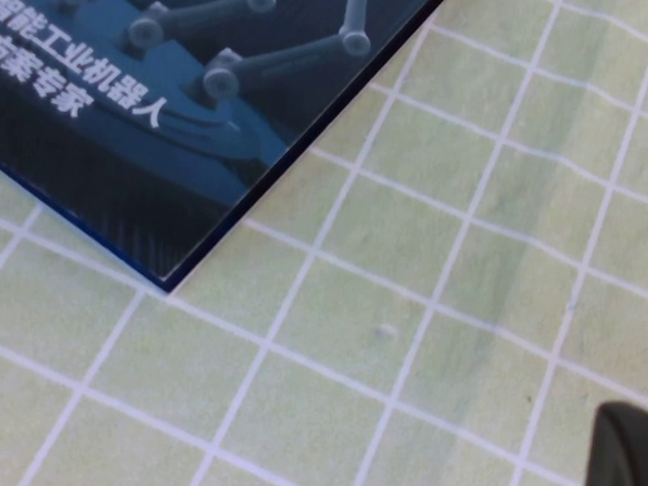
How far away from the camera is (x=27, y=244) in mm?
267

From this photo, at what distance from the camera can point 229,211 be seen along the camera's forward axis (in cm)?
27.3

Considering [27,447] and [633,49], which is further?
[633,49]

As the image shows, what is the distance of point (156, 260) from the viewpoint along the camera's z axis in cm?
26.3

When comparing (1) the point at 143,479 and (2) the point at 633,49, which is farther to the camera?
(2) the point at 633,49

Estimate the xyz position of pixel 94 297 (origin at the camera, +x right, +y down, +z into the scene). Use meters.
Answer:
(-0.078, 0.019, 0.261)

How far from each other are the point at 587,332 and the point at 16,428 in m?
0.198

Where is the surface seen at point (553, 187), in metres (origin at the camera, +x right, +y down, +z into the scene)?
(0.092, -0.022, 0.301)

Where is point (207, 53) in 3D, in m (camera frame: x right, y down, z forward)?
(-0.046, -0.074, 0.300)

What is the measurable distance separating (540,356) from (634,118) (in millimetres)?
119

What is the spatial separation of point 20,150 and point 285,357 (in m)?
0.122

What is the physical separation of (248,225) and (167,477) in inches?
3.65

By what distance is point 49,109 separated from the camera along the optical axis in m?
0.284

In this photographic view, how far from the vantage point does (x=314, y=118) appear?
29.1 centimetres

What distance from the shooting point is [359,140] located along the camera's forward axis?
300 millimetres

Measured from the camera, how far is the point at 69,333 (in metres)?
0.255

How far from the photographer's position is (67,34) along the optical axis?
0.977 feet

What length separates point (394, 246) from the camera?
0.925 ft

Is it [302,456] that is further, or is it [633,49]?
[633,49]

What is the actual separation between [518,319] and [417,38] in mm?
130

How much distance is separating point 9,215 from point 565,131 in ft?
0.717
